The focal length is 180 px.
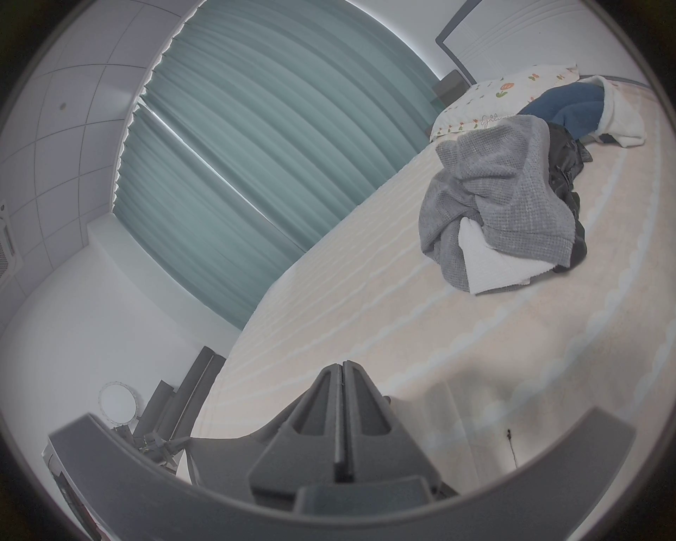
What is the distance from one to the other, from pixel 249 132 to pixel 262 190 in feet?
1.543

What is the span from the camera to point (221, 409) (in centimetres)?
50.4

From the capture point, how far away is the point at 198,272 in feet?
5.946

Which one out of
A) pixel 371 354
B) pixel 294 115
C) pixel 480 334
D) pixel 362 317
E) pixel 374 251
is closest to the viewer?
pixel 480 334

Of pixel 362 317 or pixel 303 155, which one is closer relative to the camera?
pixel 362 317

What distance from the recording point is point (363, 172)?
1.218 meters

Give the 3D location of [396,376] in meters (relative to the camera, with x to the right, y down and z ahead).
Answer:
(0.071, 0.126, 0.195)

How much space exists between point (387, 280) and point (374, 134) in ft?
4.027

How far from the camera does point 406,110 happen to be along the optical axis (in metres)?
0.982

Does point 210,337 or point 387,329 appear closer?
point 387,329

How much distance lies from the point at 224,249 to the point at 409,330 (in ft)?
6.238

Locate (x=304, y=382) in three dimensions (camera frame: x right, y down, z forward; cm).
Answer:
(-6.3, 21.0, 31.1)

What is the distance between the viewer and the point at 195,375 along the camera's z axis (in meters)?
1.568

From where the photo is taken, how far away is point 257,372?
1.635ft

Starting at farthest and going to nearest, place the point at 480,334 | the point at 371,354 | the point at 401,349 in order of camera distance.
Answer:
the point at 371,354 → the point at 401,349 → the point at 480,334

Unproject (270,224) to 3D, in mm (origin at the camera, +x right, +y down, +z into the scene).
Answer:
(-574, -398, 1489)

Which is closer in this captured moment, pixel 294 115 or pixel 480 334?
pixel 480 334

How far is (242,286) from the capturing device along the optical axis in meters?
1.876

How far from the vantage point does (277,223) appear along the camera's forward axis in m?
1.481

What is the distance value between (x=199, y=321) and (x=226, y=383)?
6.028 feet

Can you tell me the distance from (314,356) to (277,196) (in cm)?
134.3

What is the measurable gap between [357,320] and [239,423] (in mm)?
423

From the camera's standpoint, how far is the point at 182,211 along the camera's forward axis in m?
1.419
